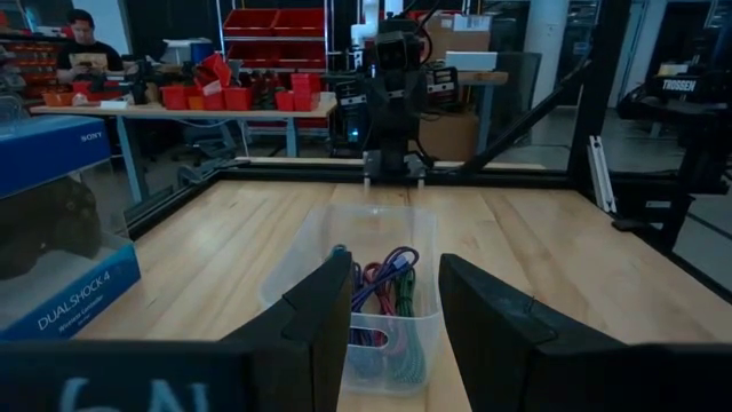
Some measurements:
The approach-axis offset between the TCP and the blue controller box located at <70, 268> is 8.3 inches.
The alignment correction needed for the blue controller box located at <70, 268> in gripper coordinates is 11.6 inches to the left and 4.6 inches down.
